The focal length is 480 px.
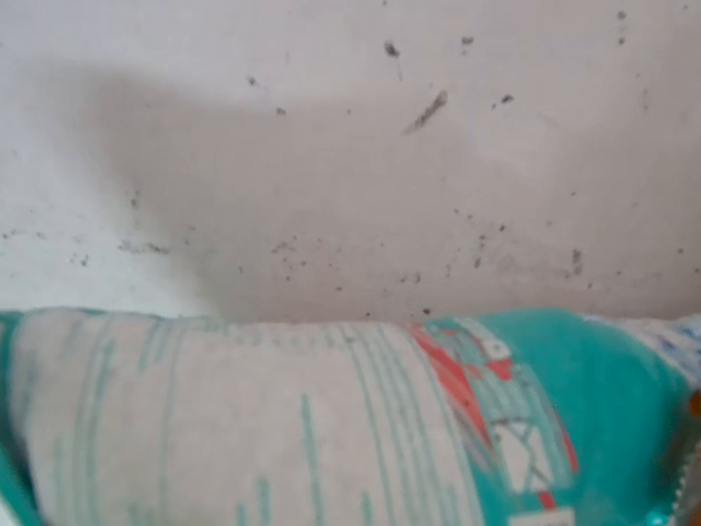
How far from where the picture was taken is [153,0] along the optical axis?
0.350 ft

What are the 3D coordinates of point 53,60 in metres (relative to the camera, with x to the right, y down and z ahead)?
(-0.058, -0.036, 0.107)

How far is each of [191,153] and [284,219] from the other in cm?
2.3

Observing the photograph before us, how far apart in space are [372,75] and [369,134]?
0.037 ft

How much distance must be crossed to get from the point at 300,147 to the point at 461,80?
3.8cm

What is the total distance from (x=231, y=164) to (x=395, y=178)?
0.118ft

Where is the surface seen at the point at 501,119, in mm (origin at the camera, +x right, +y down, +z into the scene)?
(35, -30, 113)

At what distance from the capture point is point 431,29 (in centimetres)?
11.0

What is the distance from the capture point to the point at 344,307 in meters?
0.115

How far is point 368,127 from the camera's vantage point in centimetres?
11.1

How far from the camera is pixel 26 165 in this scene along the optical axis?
0.355ft

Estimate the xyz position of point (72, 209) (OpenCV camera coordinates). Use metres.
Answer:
(-0.058, -0.010, 0.109)

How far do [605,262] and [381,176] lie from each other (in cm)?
6.0

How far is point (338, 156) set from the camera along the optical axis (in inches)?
4.39

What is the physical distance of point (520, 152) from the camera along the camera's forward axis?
11.4 centimetres

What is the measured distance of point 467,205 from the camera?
0.114m

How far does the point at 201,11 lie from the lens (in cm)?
10.7

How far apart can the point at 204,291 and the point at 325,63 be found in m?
0.053
